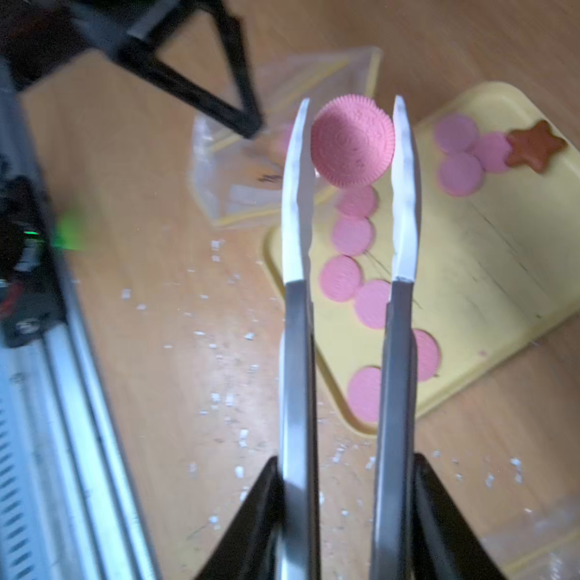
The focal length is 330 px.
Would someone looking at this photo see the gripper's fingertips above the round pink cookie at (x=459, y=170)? no
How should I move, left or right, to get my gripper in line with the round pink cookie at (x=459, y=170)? right
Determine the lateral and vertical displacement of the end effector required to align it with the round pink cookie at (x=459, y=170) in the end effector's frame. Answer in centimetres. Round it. right by 12; up by 4
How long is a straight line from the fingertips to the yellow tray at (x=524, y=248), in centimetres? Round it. 28
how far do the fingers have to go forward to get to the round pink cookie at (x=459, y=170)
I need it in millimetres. 277
